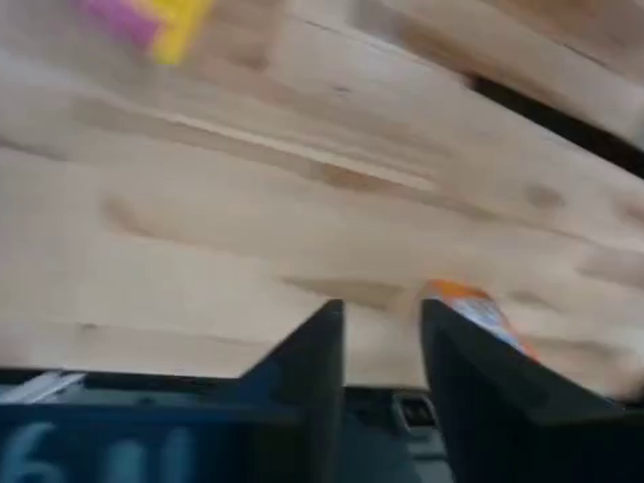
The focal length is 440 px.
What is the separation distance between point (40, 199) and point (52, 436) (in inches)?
11.53

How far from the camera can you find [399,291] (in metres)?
0.40

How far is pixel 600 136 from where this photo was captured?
1.141ft

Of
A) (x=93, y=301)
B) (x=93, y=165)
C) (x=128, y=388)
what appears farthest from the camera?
(x=128, y=388)

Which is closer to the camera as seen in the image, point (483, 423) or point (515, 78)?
point (483, 423)

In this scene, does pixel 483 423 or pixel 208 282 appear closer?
pixel 483 423

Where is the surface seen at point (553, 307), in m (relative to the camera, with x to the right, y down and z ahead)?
(0.258, 0.074, 0.466)

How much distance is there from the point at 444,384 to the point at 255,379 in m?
0.04

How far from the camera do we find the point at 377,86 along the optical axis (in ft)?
0.94

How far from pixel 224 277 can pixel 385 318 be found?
0.16 metres

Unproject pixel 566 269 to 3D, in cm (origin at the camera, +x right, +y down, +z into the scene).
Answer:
(25.4, 2.8, 43.4)

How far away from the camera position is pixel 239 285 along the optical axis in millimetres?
352

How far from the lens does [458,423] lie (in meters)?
0.08

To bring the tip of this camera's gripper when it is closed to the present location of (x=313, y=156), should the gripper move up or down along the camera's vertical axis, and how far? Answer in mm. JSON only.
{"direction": "up", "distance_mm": 79}

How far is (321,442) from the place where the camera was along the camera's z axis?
67mm

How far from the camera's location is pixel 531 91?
311 millimetres

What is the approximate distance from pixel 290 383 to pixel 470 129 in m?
0.30

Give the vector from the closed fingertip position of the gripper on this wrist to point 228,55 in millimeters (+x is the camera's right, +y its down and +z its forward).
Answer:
(-71, -128, 149)

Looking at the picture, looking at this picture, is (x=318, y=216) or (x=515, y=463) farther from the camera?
(x=318, y=216)

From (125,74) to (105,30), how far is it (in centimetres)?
2.3

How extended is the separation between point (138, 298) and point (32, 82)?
161 mm

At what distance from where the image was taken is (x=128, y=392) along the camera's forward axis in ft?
1.28

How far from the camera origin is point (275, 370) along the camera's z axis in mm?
68

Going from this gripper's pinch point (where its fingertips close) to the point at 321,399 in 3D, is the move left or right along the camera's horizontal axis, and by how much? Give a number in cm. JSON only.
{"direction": "left", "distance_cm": 1.7}

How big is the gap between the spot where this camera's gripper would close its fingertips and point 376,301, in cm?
29.2

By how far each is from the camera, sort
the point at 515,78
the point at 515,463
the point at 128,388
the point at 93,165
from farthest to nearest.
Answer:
the point at 128,388
the point at 515,78
the point at 93,165
the point at 515,463

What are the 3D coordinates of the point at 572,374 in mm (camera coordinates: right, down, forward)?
(337, 180, 560)
